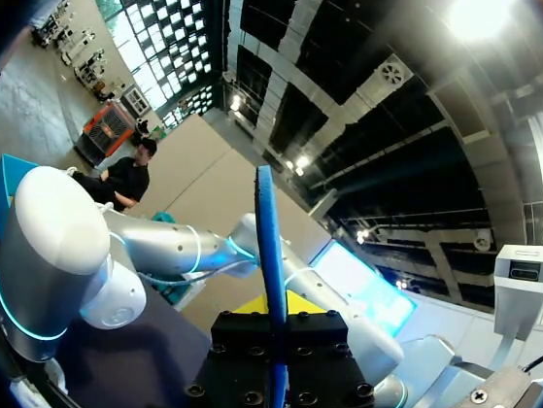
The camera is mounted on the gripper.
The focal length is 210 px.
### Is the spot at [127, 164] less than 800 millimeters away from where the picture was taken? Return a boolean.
False

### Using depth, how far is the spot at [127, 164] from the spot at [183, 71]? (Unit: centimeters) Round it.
611 centimeters

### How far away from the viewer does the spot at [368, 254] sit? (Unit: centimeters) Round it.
Somewhere near 821 centimeters.

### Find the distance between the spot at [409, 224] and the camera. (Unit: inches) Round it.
Estimated at 210 inches.

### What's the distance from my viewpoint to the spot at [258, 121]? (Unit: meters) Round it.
I'd estimate 7.49 meters.

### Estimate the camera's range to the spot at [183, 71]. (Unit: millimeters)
About 5639 millimeters.

